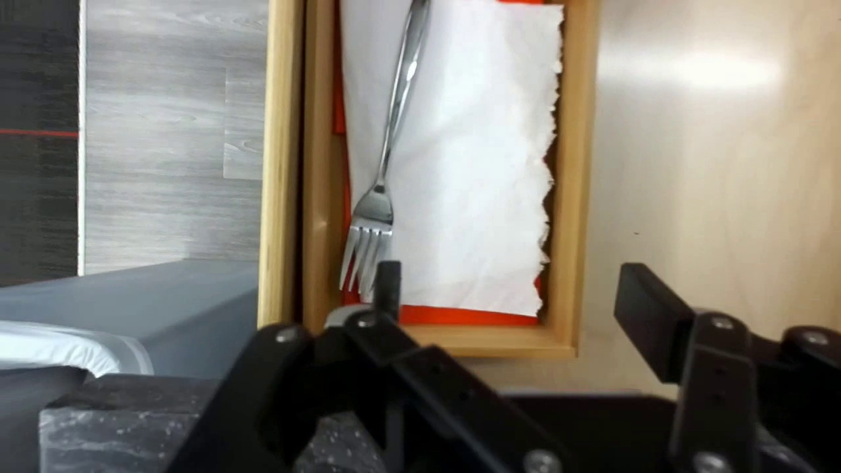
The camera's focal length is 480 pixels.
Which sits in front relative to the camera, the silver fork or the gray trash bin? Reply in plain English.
The silver fork is closest.
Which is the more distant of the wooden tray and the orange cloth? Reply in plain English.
The orange cloth is farther.
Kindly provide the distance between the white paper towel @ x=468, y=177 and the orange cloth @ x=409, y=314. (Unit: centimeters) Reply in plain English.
Best guess: 9.5 centimeters.
